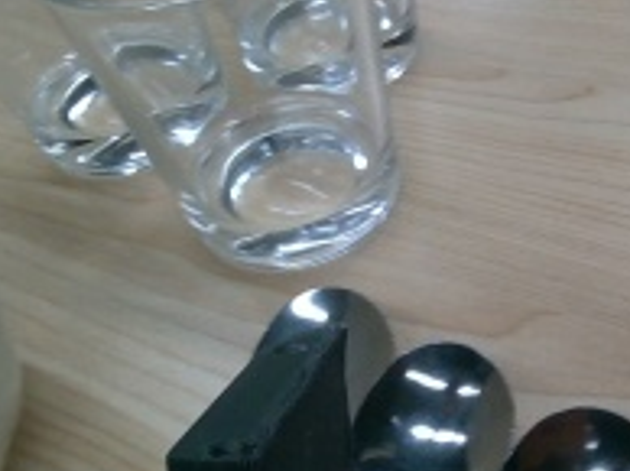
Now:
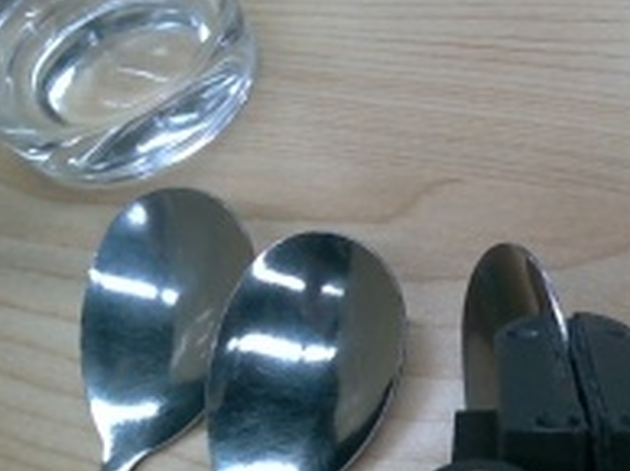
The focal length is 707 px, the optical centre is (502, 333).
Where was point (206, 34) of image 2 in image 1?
[362, 162]
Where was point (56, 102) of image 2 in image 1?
[235, 200]
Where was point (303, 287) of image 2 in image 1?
[443, 387]
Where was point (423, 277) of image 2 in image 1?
[523, 389]
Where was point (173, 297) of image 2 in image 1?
hidden
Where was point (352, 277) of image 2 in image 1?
[479, 384]
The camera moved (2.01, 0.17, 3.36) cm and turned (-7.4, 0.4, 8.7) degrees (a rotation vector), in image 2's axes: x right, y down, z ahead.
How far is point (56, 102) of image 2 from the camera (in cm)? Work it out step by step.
Same point in image 1: (235, 200)
Lens distortion: small
With the camera's turn undone = (235, 200) rotated by (7.4, -0.4, -8.7) degrees = (197, 147)
Parallax in x = 197 - 56 = 141 px
Pixels from centre = 197 - 502 = -305 px
Depth = (focal length * move right - pixels from centre * move ahead) / parallax = (707 * 2.01 - (-305) * 3.36) / 141 = (1421.07 - (-1024.8)) / 141 = 2445.87 / 141 = 17.3 cm
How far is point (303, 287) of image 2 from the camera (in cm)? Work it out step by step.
Same point in image 1: (443, 387)
Lens distortion: small
With the camera's turn undone = (443, 387) rotated by (7.4, -0.4, -8.7) degrees = (440, 305)
Parallax in x = 440 - 303 = 137 px
Pixels from centre = 440 - 502 = -62 px
Depth = (focal length * move right - pixels from centre * move ahead) / parallax = (707 * 2.01 - (-62) * 3.36) / 137 = (1421.07 - (-208.32)) / 137 = 1629.39 / 137 = 11.9 cm
